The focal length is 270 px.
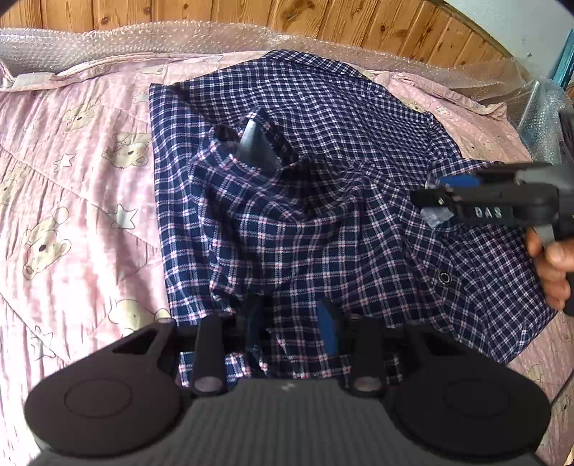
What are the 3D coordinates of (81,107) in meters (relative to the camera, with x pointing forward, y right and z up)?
(0.226, -0.259, 0.174)

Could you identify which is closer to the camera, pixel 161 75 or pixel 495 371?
pixel 495 371

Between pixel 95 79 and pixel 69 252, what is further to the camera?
pixel 95 79

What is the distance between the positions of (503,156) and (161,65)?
2.111 feet

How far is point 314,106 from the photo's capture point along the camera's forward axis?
0.270 meters

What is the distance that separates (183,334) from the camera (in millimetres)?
89

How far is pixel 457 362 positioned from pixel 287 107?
11.07 inches

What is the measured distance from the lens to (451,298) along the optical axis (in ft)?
0.607

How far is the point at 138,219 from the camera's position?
0.589 feet

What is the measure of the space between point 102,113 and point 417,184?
367 mm

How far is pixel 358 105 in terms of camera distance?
289mm

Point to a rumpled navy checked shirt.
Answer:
(323, 221)

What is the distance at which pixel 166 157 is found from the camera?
6.98 inches

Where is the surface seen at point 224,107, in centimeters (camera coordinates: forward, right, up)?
(25.1, -6.7, 14.6)

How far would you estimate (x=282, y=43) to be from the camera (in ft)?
1.075

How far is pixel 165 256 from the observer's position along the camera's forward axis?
151 millimetres

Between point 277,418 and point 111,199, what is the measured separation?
208 millimetres

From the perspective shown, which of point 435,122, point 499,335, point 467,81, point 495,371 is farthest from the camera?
point 467,81
